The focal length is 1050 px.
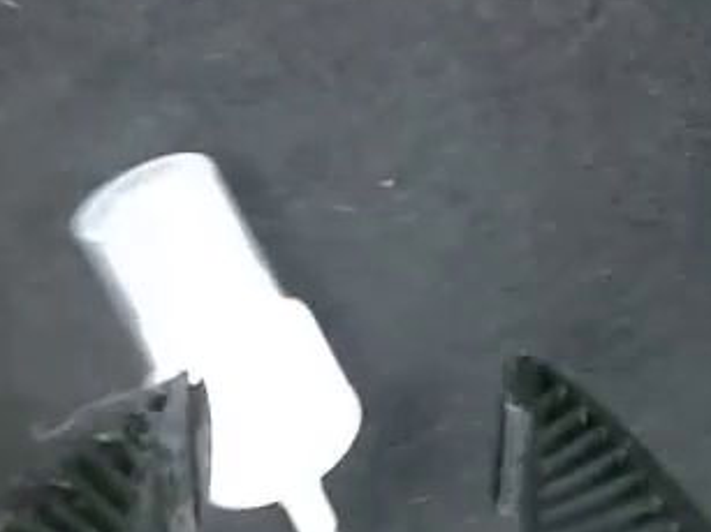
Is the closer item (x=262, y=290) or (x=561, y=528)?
(x=561, y=528)

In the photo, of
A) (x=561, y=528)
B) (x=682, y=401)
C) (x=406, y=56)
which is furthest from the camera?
(x=682, y=401)

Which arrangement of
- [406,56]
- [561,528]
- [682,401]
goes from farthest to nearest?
[682,401]
[406,56]
[561,528]

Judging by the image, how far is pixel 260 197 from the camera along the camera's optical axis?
0.136 metres

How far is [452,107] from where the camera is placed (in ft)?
0.446

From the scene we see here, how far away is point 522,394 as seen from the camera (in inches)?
4.79

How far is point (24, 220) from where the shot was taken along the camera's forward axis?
0.131 metres

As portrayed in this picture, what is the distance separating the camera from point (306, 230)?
0.140m

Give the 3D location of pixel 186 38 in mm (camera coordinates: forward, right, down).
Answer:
(124, -20, -27)

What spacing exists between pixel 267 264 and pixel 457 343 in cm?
3.2

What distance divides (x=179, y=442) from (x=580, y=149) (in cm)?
6.7

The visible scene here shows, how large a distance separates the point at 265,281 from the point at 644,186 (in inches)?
2.16

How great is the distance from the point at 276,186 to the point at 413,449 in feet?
0.170

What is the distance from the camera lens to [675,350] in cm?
16.4

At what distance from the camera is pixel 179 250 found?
0.131m

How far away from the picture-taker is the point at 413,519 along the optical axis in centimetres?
17.2

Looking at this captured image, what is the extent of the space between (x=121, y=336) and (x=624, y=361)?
3.01 inches

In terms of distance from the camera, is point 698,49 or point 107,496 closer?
point 107,496

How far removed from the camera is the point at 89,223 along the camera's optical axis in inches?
5.19

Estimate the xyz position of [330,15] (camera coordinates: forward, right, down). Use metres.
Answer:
(0.126, -0.003, -0.030)

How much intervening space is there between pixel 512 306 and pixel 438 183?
0.080ft

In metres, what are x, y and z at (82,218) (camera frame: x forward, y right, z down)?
(0.132, -0.035, -0.006)
